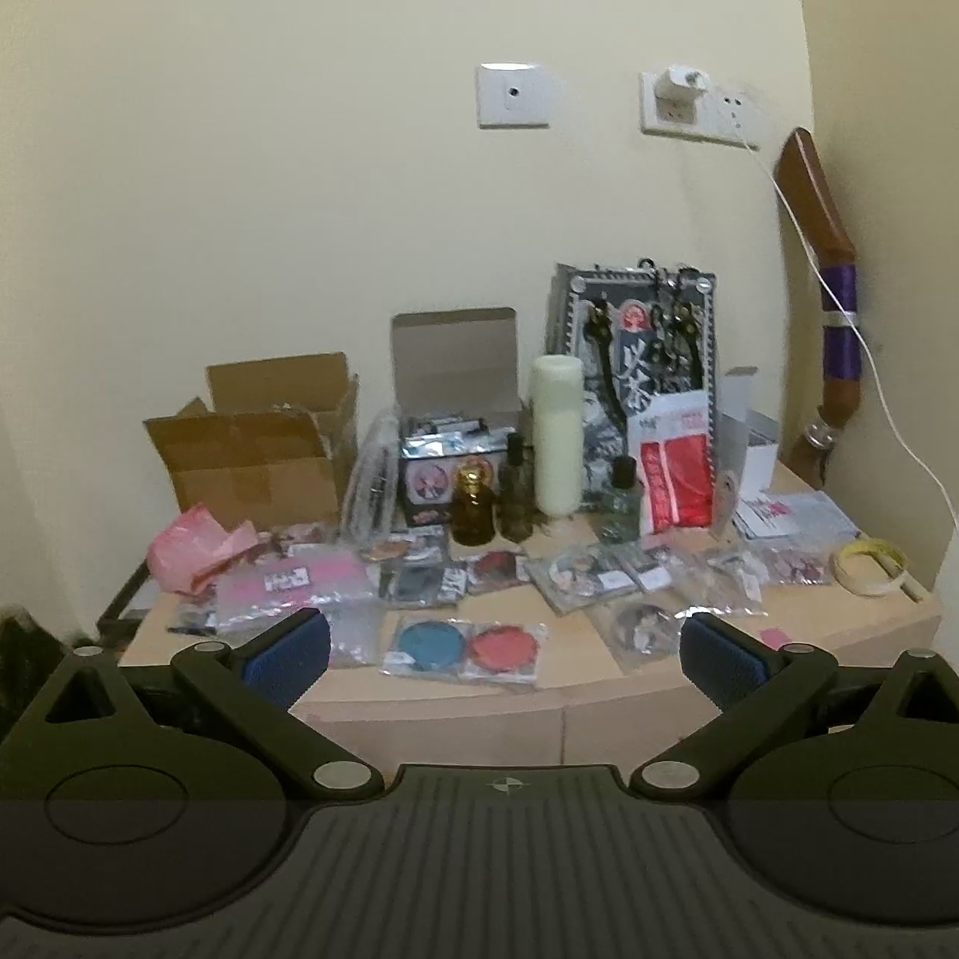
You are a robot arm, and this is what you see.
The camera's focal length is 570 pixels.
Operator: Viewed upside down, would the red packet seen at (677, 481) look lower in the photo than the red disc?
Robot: yes
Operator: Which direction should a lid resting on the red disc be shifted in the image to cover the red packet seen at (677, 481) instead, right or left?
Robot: right
